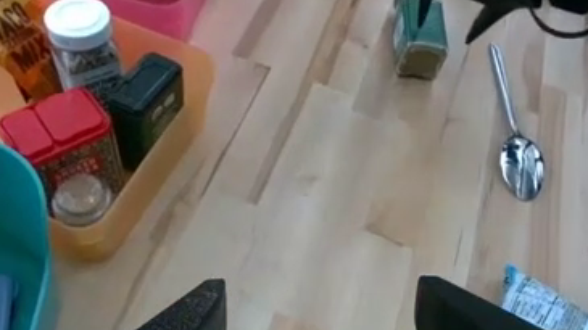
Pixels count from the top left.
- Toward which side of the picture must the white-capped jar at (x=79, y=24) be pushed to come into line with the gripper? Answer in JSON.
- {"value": "right"}
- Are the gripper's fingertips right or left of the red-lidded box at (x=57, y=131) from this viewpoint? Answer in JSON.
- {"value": "right"}
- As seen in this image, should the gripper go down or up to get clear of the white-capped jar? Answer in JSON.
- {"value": "down"}
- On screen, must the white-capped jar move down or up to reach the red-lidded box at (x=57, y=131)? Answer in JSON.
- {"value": "down"}
